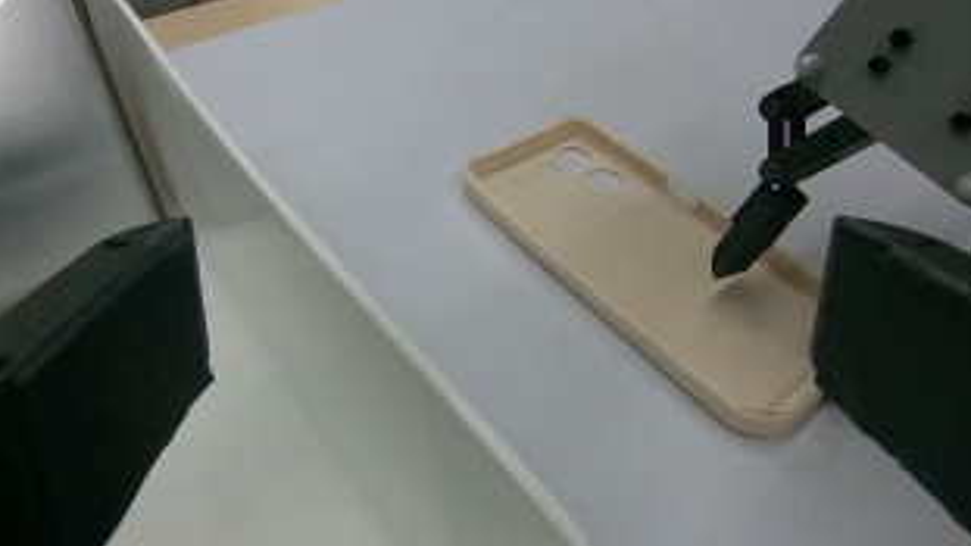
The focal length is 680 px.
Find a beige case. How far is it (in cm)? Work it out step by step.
Position in the image: (569, 188)
Endpoints: (528, 141), (818, 393)
Apparent size = √((818 − 528)² + (393 − 141)²) = 384 px
True size ≈ 17.3 cm
Depth = focal length × true size ÷ apparent size = 680 × 17.3 ÷ 384 = 30.6 cm
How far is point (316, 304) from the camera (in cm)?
16.9
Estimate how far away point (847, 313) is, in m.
0.088
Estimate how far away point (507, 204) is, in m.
0.317
